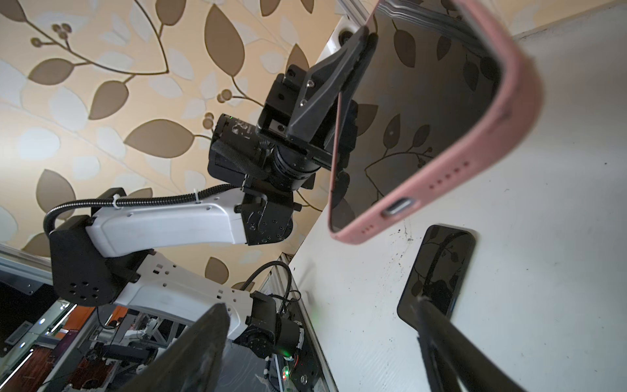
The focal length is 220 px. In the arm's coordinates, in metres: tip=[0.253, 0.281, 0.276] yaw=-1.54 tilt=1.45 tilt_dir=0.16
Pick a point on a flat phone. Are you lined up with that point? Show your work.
Flat phone: pixel (438, 271)
Where the gripper would land if lowered straight down: below the image
Error right in the image ~ -0.014 m
Error up in the image ~ 0.149 m
Image right, in the arm's axes = (cos(yaw), sin(yaw)) = (cos(-1.54), sin(-1.54)) = (0.031, -1.000)
Image up, in the arm's axes = (-sin(yaw), cos(yaw)) = (1.000, 0.031)
Move = error right * image right + error up * image up = -0.014 * (0.031, -1.000) + 0.149 * (1.000, 0.031) = (0.149, 0.019) m
Target = tip + move = (0.253, 0.281) + (0.149, 0.019) = (0.402, 0.300) m
Length of the move = sqrt(0.149**2 + 0.019**2) = 0.150 m
Lined up (within 0.02 m)? 0.150 >= 0.02, so no
